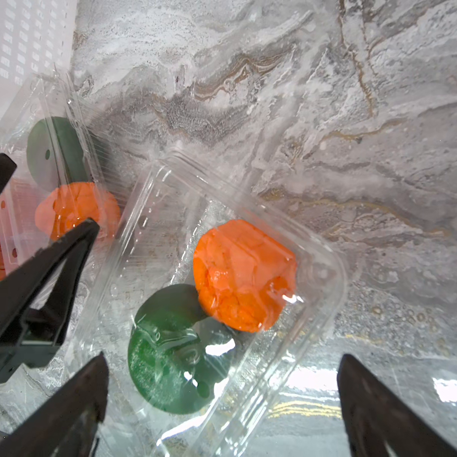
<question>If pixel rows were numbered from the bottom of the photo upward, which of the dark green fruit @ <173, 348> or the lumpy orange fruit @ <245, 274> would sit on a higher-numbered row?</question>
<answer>The lumpy orange fruit.</answer>
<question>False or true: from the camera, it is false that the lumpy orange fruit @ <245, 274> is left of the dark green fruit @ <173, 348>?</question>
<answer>True.</answer>
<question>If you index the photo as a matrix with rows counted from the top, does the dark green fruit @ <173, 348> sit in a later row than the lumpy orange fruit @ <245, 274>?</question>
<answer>Yes.</answer>
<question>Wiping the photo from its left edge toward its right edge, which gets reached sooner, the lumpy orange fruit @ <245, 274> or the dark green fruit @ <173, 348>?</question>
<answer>The dark green fruit.</answer>
